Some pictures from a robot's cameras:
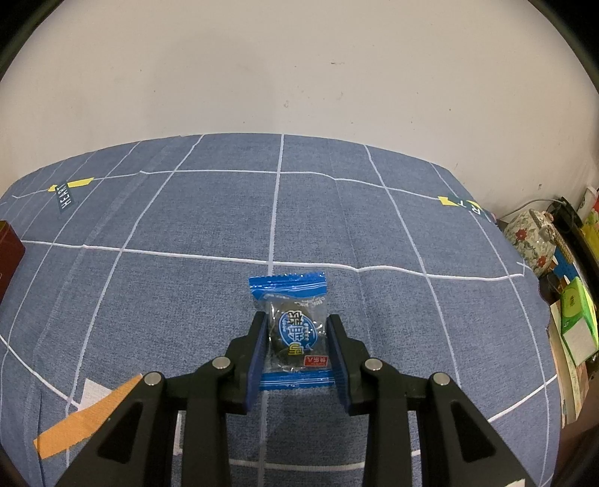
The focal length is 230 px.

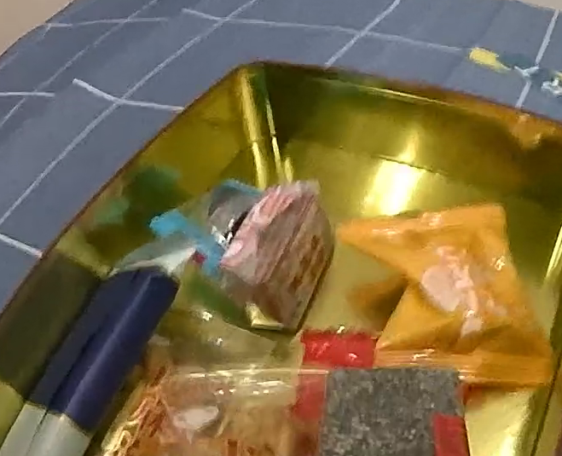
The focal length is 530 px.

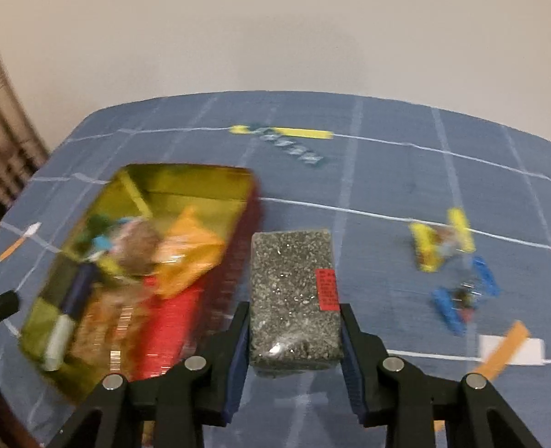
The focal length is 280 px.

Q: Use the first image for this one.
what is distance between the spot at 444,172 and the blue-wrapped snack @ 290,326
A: 0.374 metres
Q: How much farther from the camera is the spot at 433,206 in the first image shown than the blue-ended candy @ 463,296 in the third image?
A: 0.058 metres
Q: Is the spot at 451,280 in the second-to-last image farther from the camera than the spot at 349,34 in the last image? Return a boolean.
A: false
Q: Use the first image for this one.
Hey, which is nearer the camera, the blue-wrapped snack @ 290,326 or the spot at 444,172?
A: the blue-wrapped snack @ 290,326
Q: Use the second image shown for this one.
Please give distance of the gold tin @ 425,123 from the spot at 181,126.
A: 0.105 metres
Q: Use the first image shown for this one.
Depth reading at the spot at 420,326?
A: 0.133 metres
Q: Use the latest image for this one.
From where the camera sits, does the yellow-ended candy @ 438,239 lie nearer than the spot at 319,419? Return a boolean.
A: false
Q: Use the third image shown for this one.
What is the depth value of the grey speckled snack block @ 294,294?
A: 0.106 metres
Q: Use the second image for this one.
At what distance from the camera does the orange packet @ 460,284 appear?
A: 0.156 metres
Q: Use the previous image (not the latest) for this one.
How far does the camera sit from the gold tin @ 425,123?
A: 0.222 metres
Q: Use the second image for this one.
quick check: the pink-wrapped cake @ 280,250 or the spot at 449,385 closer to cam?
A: the spot at 449,385
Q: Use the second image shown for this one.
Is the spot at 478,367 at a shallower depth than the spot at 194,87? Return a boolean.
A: true
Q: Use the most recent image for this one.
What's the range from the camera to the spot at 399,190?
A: 0.269 metres
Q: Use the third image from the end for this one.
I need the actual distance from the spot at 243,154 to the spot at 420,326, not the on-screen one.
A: 0.264 metres
